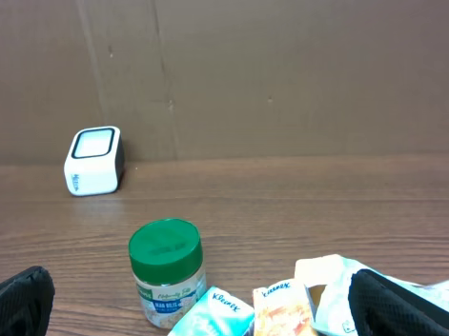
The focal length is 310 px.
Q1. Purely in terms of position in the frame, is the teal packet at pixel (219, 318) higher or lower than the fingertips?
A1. Lower

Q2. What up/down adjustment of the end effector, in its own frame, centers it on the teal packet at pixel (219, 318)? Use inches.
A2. Down by 6.0 in

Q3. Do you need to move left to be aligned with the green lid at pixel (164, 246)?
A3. Yes

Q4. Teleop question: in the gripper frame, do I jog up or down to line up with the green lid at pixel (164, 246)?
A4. Down

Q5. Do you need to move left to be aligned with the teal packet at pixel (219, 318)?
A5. No

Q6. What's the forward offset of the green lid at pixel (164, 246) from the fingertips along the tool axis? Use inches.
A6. ~5.7 in

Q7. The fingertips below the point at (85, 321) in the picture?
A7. No

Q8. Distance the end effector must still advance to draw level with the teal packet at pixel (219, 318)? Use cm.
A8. ~11.4 cm

